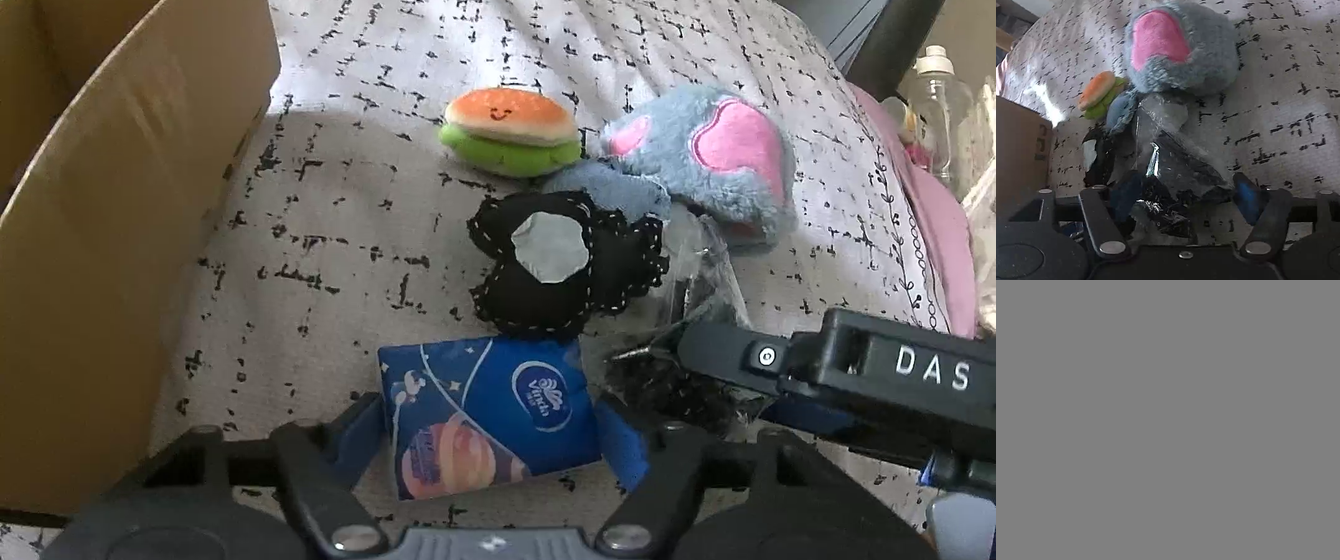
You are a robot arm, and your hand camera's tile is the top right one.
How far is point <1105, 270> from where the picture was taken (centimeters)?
It's 5.2 centimeters away.
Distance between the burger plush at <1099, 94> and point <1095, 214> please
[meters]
I'd say 0.164 meters.
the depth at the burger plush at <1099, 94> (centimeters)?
Close to 22.2 centimeters.
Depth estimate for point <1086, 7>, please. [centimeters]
I'd estimate 38.6 centimeters.
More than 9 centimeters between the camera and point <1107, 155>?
Yes.
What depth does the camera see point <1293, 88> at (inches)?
About 5.9 inches from the camera.
